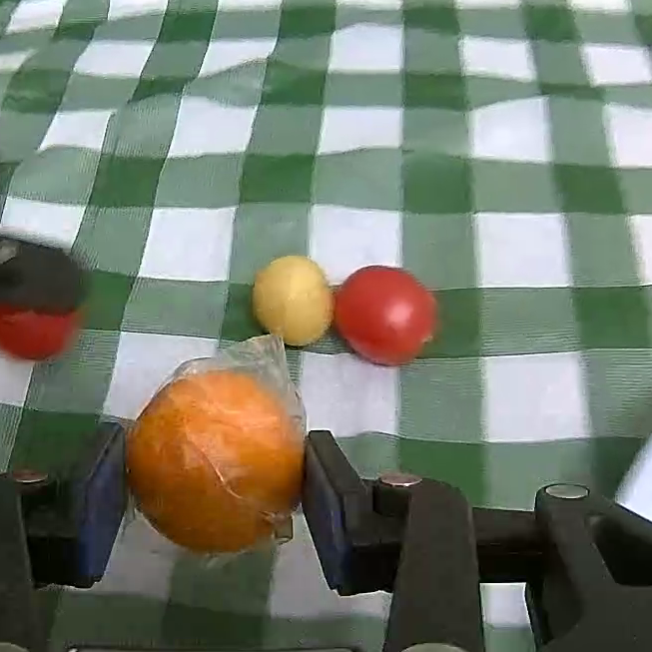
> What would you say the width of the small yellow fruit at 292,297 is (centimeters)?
2.6 cm
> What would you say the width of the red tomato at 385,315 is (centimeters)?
3.2 cm
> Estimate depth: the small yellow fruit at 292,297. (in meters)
0.239 m
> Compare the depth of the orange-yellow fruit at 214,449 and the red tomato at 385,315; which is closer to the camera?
the orange-yellow fruit
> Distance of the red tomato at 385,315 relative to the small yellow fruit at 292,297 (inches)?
1.2 in
